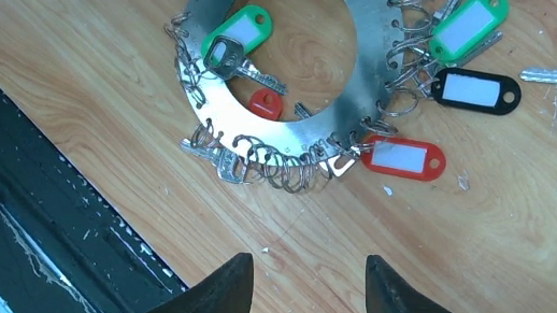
Is the black tag at pixel (495, 94) too wide to fit between gripper fingers that open to 0.01 m? True or false?

true

To reach the green tag at pixel (483, 13) in this image, which way should the black tag at pixel (495, 94) go vertically?

up

If the camera stays put, does the black tag at pixel (495, 94) need to go right or left to end up horizontally centred?

left

